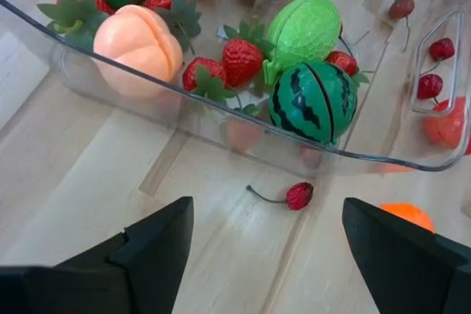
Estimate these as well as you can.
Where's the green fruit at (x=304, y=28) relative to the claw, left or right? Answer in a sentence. With respect to the fingers, the green fruit at (x=304, y=28) is located on the right.
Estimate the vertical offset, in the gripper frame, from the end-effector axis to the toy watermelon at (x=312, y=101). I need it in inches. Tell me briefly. Go 1.2 in up.
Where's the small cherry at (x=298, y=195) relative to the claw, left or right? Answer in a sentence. With respect to the fingers, the small cherry at (x=298, y=195) is located on the right.
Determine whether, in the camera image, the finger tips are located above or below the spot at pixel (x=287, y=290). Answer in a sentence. The finger tips appear above the spot at pixel (x=287, y=290) in the camera image.
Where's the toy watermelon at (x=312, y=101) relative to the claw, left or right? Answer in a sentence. With respect to the fingers, the toy watermelon at (x=312, y=101) is located on the right.
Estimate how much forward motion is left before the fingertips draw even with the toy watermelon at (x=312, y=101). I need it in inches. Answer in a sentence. The toy watermelon at (x=312, y=101) lies ahead of the gripper tips, along the gripper axis, by 3.3 in.
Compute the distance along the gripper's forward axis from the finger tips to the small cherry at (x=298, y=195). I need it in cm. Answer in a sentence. The fingertips would draw level with the small cherry at (x=298, y=195) after a forward move of 9.4 cm.
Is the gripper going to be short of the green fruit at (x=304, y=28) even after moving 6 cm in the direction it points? Yep.
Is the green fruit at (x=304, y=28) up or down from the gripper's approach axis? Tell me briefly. Move up.
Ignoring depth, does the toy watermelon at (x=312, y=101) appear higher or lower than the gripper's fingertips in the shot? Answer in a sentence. The toy watermelon at (x=312, y=101) is higher in the shot.
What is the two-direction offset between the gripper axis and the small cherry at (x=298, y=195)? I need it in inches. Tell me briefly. Move 1.2 in right and 1.7 in down.
